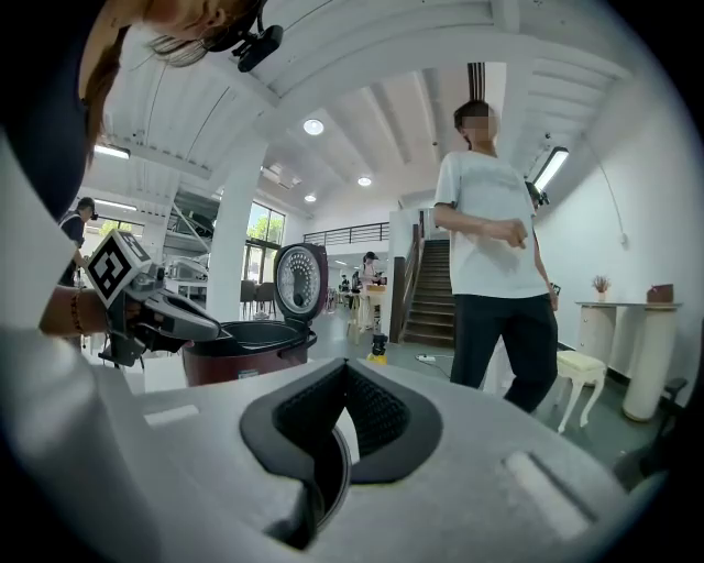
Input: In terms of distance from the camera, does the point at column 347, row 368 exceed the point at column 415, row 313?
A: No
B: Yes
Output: A
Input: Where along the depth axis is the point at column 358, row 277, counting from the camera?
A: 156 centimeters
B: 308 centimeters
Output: B
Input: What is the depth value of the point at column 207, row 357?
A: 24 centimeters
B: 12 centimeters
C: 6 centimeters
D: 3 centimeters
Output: A
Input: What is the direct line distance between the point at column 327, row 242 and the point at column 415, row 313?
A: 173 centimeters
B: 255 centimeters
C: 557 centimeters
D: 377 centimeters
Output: C
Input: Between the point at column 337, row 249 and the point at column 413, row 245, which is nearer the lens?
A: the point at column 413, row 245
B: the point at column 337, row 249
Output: A
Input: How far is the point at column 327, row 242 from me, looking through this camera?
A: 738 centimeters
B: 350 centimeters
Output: A
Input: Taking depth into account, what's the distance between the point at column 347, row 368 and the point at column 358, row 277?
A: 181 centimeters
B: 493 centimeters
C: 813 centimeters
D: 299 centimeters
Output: D
